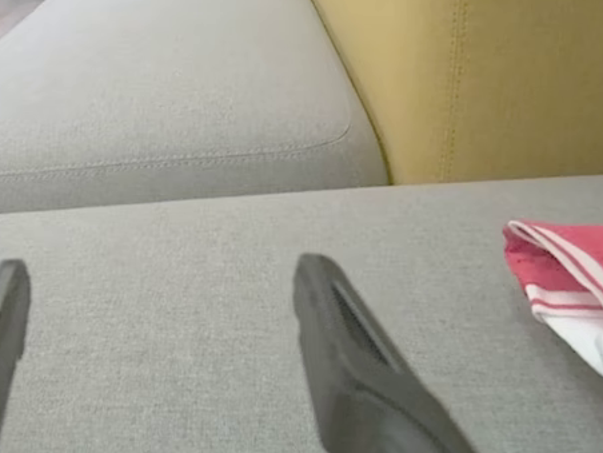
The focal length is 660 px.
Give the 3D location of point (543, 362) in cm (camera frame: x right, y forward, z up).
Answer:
(10.0, 30.8, -5.8)

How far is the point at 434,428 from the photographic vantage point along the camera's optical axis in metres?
0.080

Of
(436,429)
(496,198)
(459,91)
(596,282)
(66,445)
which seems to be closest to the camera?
(436,429)

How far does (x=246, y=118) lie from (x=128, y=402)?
42.8 cm

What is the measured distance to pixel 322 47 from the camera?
34.54 inches

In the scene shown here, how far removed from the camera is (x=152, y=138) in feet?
2.090

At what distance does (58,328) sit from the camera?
1.060ft

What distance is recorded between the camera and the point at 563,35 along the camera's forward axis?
1.758 feet

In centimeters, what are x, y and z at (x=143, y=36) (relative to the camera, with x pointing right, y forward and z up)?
(-21.7, 88.8, 26.4)

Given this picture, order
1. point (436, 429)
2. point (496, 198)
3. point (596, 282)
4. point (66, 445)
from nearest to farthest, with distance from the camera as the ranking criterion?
point (436, 429), point (66, 445), point (596, 282), point (496, 198)

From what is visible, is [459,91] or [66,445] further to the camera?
[459,91]

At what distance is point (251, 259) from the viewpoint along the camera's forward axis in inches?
14.97

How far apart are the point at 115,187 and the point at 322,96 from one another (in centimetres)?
24.5

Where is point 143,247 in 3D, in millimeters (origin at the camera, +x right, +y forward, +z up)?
(-98, 400, -13)

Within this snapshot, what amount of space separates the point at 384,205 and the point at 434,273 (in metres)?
0.093

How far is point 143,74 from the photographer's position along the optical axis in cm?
74.3

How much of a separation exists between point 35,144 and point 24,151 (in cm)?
1.3

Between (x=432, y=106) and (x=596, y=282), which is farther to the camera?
(x=432, y=106)

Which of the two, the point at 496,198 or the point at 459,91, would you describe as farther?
the point at 459,91

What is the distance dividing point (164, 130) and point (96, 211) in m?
0.202

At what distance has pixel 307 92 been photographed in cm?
72.0

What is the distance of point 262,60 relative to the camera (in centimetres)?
78.6

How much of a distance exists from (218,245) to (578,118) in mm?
325
